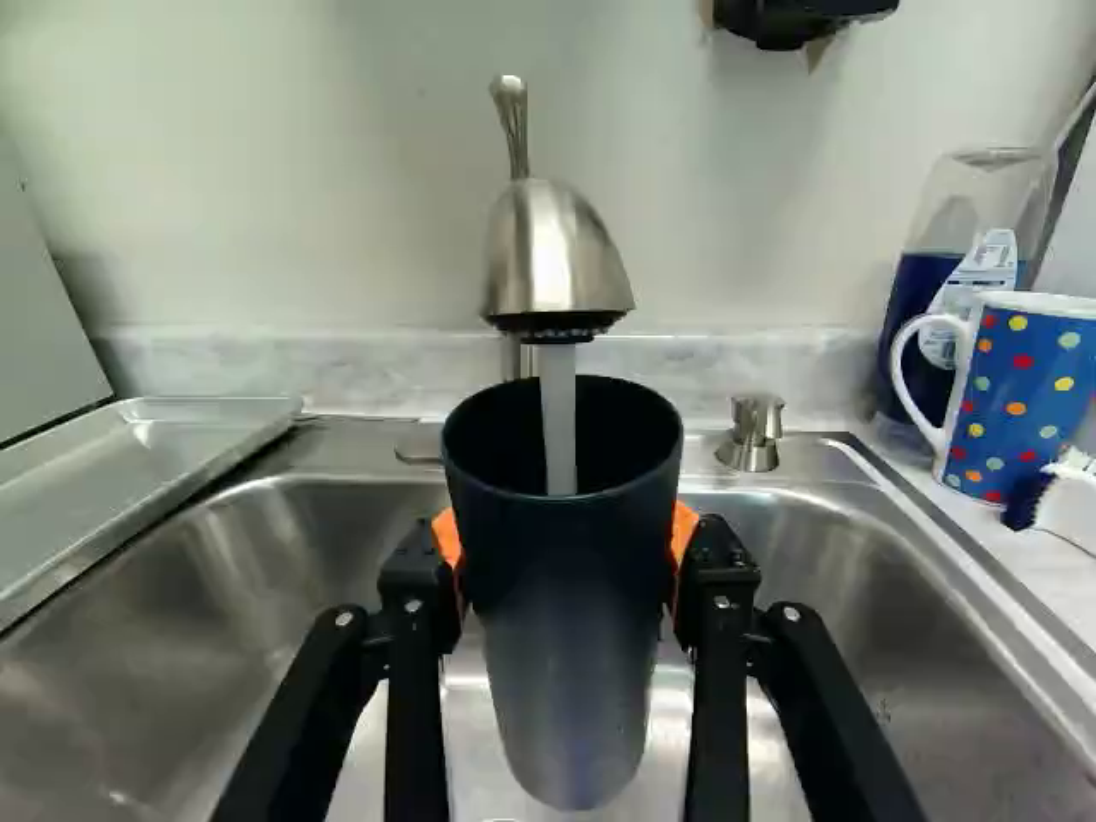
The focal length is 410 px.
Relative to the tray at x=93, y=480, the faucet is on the right in the image.
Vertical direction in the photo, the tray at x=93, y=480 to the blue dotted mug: up.
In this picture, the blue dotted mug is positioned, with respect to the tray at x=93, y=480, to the right.
